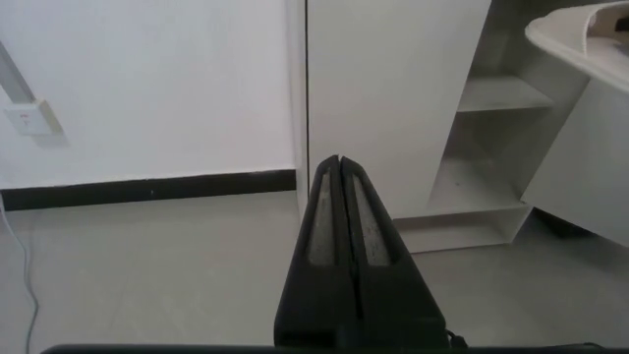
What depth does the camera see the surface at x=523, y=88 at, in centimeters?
70.0 cm
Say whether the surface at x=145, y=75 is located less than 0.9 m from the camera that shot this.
yes
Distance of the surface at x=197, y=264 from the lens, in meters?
0.811 m
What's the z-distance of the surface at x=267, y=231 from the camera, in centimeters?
88.4 cm
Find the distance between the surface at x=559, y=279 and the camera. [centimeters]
81.1 cm
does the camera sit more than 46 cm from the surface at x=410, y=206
yes
